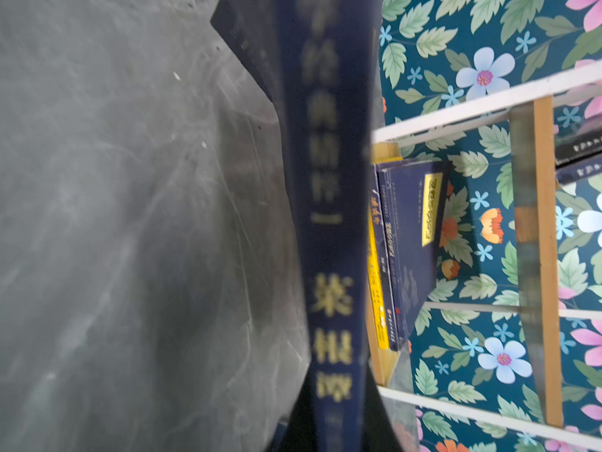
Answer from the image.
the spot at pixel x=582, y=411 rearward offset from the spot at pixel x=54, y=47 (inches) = 10.6
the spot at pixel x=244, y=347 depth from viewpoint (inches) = 7.8
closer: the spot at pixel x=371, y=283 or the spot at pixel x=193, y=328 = spot at pixel x=193, y=328
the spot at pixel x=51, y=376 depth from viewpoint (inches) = 4.8
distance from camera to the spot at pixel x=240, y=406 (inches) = 7.6
